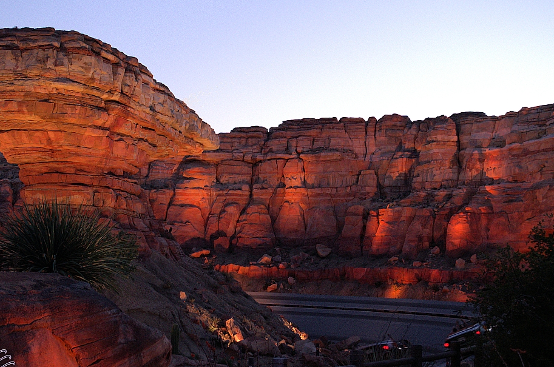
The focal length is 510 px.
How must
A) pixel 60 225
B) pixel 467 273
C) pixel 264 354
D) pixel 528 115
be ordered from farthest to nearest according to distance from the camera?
pixel 528 115 > pixel 467 273 > pixel 264 354 > pixel 60 225

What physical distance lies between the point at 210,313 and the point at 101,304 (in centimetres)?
836

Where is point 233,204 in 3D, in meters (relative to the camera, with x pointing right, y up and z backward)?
(-3.98, -1.91, -47.50)

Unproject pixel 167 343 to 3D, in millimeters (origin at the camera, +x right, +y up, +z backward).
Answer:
(-1431, -2092, -6731)

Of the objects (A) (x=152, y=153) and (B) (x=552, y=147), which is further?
(B) (x=552, y=147)

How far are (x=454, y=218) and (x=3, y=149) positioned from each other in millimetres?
30854

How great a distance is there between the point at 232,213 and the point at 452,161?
64.5 feet

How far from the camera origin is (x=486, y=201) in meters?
37.2

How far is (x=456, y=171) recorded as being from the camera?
40986mm

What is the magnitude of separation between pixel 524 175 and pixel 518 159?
1444 mm

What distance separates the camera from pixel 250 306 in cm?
1742

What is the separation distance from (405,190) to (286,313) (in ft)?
65.2

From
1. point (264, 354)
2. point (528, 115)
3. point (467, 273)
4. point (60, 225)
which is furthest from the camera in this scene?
point (528, 115)

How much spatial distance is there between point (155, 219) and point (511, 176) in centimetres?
2946

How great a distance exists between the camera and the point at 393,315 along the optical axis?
25.4m

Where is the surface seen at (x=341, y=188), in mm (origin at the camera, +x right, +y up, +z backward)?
(5818, -437, -45842)

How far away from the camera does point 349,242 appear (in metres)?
42.1

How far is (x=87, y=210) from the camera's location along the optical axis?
14.0 m

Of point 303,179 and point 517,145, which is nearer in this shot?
point 517,145

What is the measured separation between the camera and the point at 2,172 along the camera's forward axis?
35114mm

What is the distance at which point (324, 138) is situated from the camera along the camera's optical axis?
48.6 m

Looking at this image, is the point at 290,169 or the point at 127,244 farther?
the point at 290,169

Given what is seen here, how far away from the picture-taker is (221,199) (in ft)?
158
